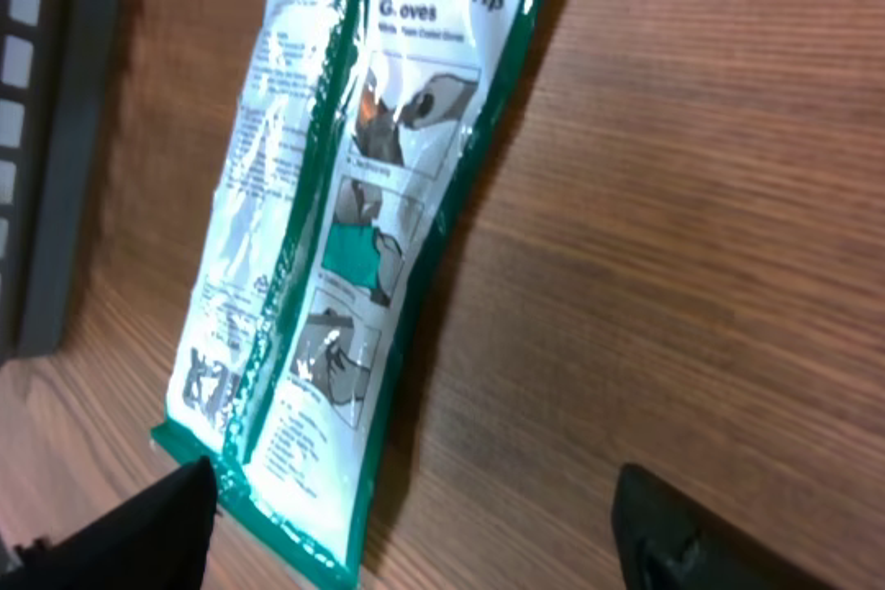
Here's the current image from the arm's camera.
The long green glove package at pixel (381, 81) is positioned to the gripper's left.
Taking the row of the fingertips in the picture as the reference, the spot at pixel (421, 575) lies below it.
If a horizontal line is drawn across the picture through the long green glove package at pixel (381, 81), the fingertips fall below it.
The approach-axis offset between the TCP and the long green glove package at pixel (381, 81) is 138 mm.
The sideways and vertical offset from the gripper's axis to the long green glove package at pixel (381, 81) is 13 mm to the left and 61 mm up.
